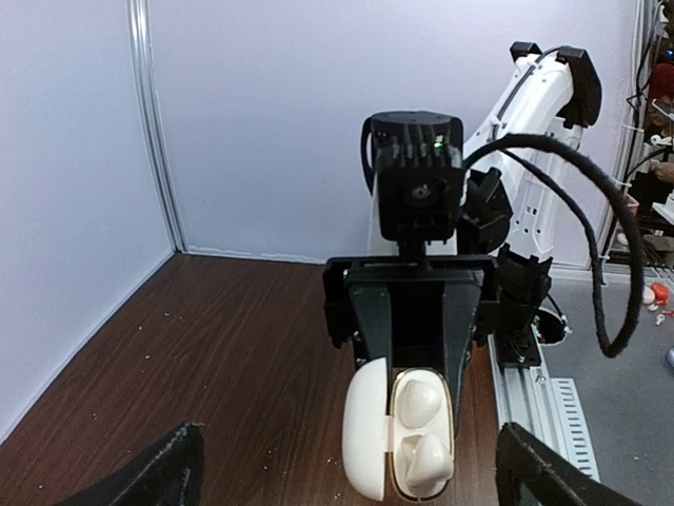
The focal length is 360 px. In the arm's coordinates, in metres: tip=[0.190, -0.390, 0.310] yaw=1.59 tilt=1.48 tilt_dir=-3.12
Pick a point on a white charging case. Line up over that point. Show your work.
White charging case: pixel (411, 431)
Going straight down, the gripper lands at: (352, 471)
Error right in the picture ≈ 0.021 m
Error up in the picture ≈ 0.018 m
Picture right, in the arm's axes = (cos(yaw), sin(yaw)) = (cos(1.59), sin(1.59)) = (-0.019, 1.000)
Picture up, in the arm's axes = (-sin(yaw), cos(yaw)) = (-1.000, -0.019)
Move = error right * picture right + error up * picture up = 0.021 * (-0.019, 1.000) + 0.018 * (-1.000, -0.019) = (-0.018, 0.021) m
New position = tip + move = (0.190, -0.390) + (-0.018, 0.021) = (0.172, -0.369) m
Length of the move = sqrt((-0.018)^2 + 0.021^2) = 0.028 m
Lined up before moving (within 0.02 m)? 0.028 >= 0.02, so no
